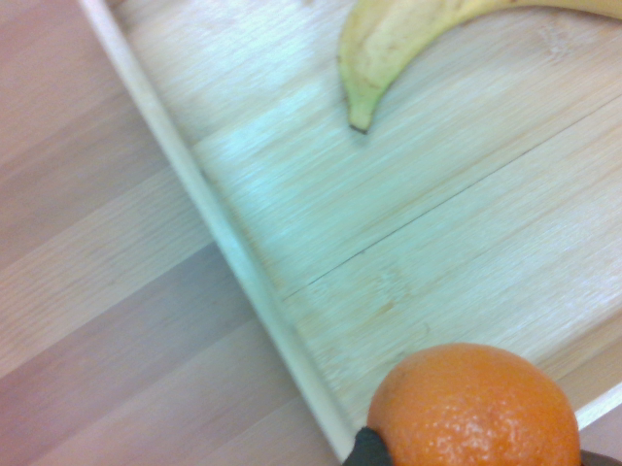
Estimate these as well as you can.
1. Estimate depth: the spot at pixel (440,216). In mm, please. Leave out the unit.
277
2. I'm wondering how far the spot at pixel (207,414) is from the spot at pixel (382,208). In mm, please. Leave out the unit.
128
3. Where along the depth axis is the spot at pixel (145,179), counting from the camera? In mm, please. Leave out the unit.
282
